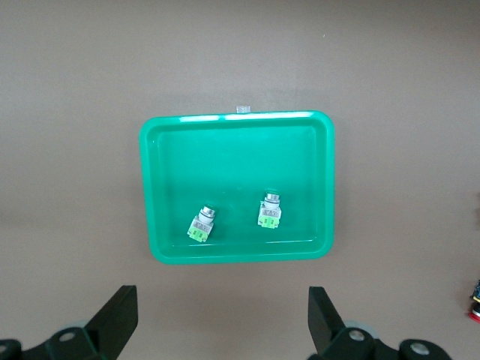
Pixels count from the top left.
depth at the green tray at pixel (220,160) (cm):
53
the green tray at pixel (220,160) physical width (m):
0.33
